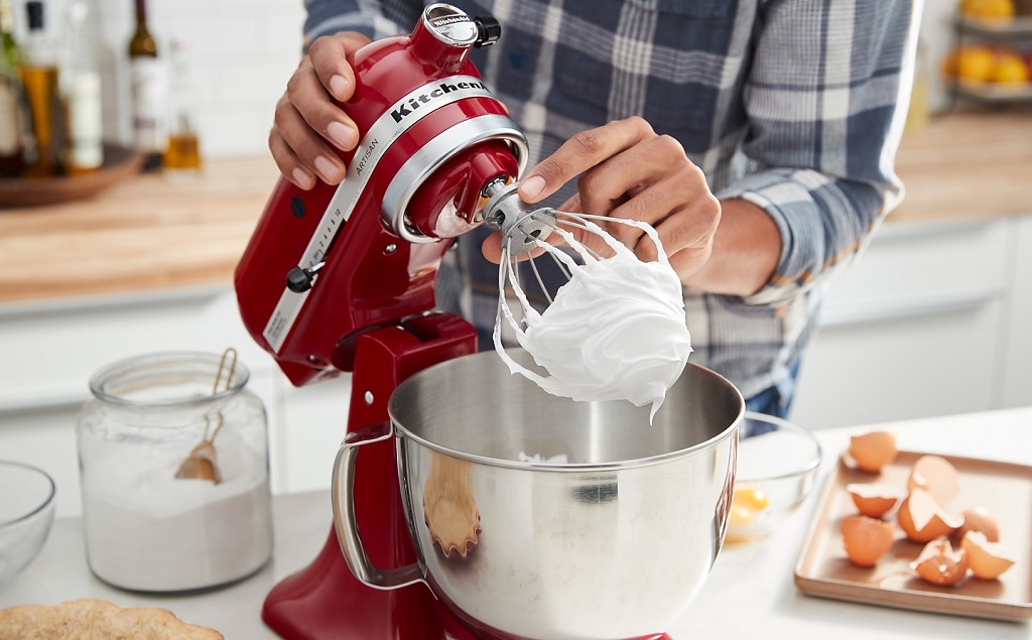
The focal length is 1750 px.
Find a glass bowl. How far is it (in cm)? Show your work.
Position in the image: (770, 474)
Opposite edges: (747, 539), (788, 422)
Apparent span = √((788 − 747)² + (539 − 422)²) = 124 px
Real span ≈ 9.7 cm
Distance = focal length × real span / apparent span = 1750 × 9.7 / 124 = 136.9 cm
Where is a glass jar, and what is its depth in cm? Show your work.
Position in the image: (173, 472)
Opposite edges: (169, 354), (177, 590)
Apparent span = √((177 − 169)² + (590 − 354)²) = 236 px
Real span ≈ 17.3 cm
Distance = focal length × real span / apparent span = 1750 × 17.3 / 236 = 128.3 cm
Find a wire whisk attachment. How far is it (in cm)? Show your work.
Position in the image: (588, 304)
Opposite edges: (488, 202), (665, 391)
Apparent span = √((665 − 488)² + (391 − 202)²) = 259 px
Real span ≈ 16.5 cm
Distance = focal length × real span / apparent span = 1750 × 16.5 / 259 = 111.5 cm
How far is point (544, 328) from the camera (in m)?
1.115
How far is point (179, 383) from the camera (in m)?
1.357
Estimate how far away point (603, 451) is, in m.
1.251
